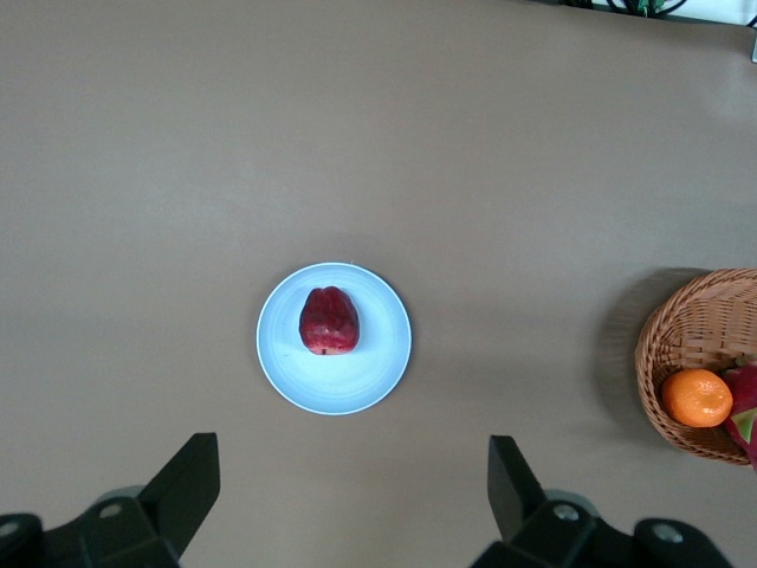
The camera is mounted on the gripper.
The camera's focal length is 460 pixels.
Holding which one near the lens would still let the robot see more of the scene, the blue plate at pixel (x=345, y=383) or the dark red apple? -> the dark red apple
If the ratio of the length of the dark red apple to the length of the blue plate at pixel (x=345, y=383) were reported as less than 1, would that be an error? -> no
